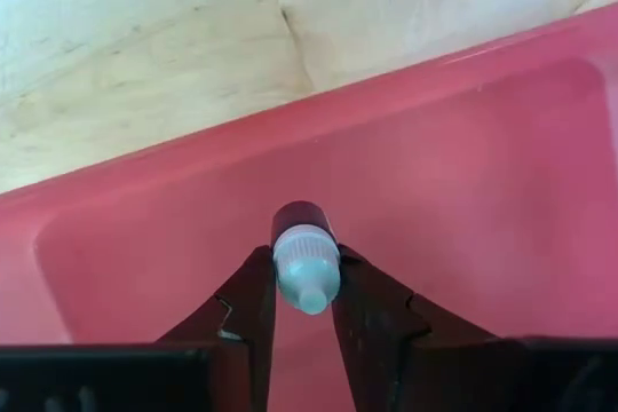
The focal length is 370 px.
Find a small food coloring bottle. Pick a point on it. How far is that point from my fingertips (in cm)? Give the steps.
Where the fingertips would meet: at (310, 267), depth ≈ 10.9 cm
Small food coloring bottle: at (303, 262), depth ≈ 8.7 cm
Forward = object depth - fingertip depth = 8.7 - 10.9 = -2.2 cm
Right of the fingertips ≈ -0.4 cm
Down from the fingertips ≈ -0.5 cm
Straight-line distance = √(forward² + right² + down²) = √((-2.2)² + (-0.4)² + (-0.5)²) = 2.3 cm
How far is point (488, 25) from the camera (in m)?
0.138
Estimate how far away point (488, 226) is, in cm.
15.1
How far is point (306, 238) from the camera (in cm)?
9.3
